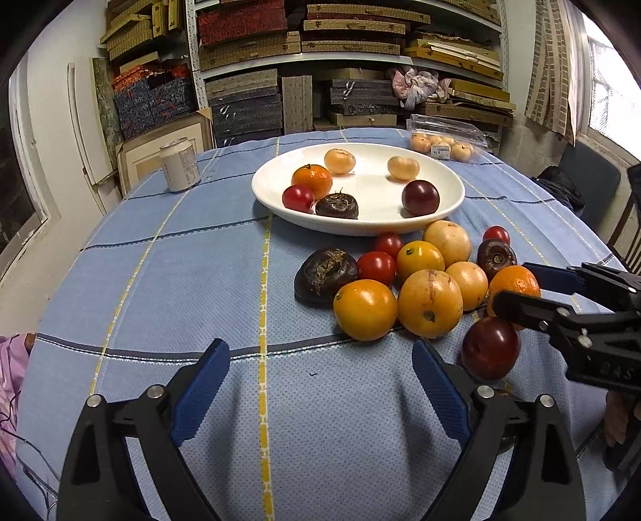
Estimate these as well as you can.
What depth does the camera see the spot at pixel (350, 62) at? 98.4 centimetres
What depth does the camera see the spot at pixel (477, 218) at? 25.7 centimetres
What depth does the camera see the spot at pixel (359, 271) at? 17.4 centimetres
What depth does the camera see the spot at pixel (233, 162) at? 44.9 centimetres
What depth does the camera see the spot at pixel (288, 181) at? 31.6 centimetres
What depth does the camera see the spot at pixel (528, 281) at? 12.3 centimetres
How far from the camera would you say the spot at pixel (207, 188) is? 36.0 centimetres
